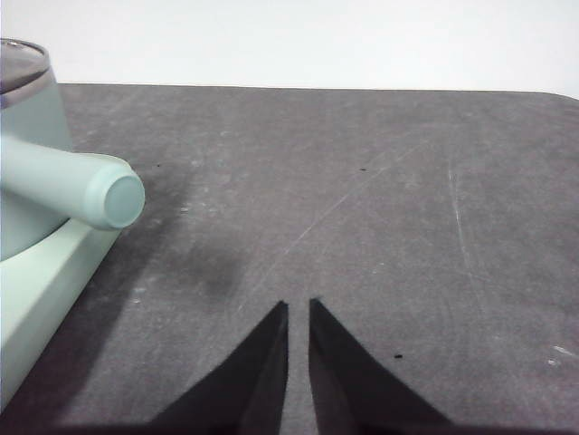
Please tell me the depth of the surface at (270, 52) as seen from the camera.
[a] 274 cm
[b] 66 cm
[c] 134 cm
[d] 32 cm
b
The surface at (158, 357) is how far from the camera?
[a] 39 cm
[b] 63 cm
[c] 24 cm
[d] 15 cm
c
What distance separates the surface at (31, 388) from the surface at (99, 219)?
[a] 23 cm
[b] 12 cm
b
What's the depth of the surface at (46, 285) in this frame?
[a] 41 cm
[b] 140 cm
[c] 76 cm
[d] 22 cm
d
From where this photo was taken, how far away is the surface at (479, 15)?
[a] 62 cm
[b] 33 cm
a
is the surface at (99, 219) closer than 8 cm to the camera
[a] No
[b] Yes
a
